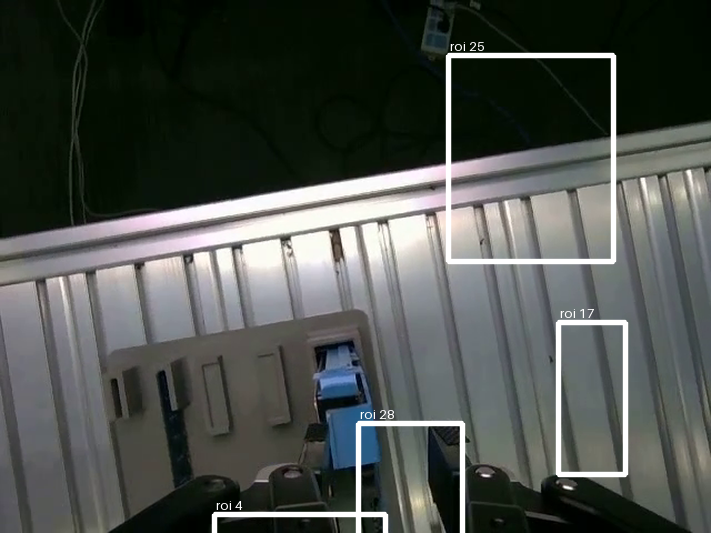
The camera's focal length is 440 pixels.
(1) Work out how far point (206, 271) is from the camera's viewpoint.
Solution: approx. 0.356 metres
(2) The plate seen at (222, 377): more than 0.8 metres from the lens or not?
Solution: no
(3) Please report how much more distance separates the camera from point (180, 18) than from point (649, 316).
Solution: approx. 0.838 metres
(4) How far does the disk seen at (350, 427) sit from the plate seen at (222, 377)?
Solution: approx. 0.176 metres
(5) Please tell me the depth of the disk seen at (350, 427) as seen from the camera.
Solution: approx. 0.196 metres
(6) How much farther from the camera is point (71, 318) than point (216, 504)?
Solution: approx. 0.249 metres
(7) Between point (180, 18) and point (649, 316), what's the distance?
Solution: approx. 1.331 metres
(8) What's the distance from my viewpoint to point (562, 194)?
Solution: approx. 0.365 metres
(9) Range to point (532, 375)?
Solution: approx. 0.362 metres
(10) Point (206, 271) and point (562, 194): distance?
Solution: approx. 0.300 metres
